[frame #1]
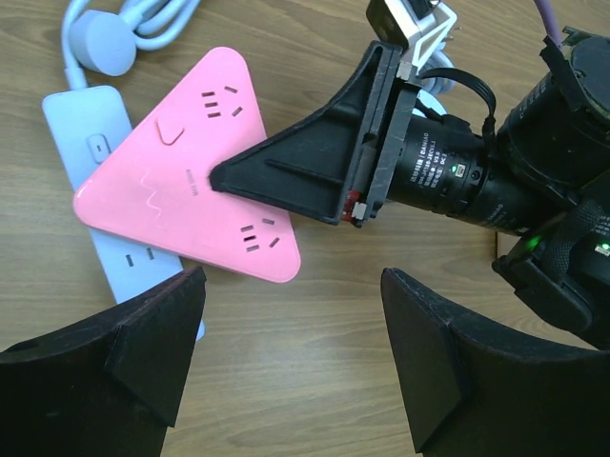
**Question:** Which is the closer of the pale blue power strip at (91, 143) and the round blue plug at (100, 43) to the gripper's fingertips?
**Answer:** the pale blue power strip

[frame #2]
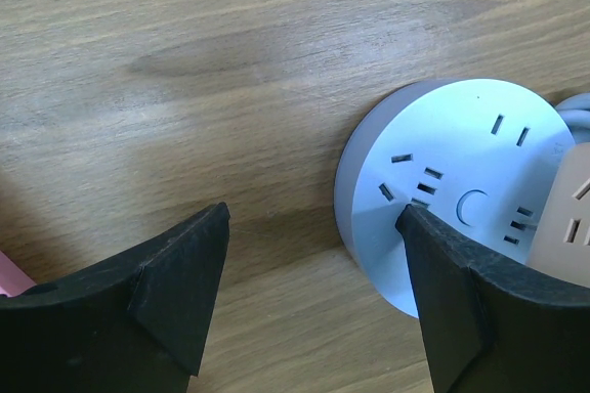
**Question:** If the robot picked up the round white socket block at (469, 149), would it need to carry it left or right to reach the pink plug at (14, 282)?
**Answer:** left

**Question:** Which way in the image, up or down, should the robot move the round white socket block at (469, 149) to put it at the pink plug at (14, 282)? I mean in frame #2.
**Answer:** down

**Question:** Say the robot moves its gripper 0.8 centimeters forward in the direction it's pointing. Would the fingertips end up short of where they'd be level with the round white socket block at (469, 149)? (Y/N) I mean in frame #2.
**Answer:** Y

